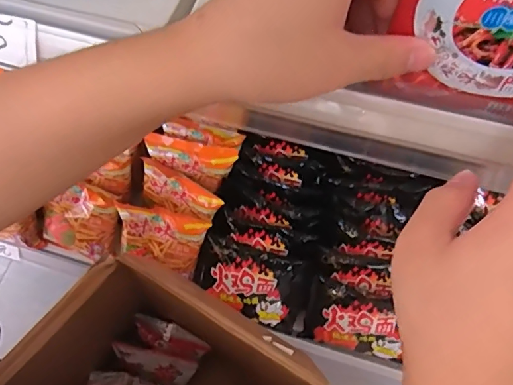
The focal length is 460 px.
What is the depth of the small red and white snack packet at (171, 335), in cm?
72.0
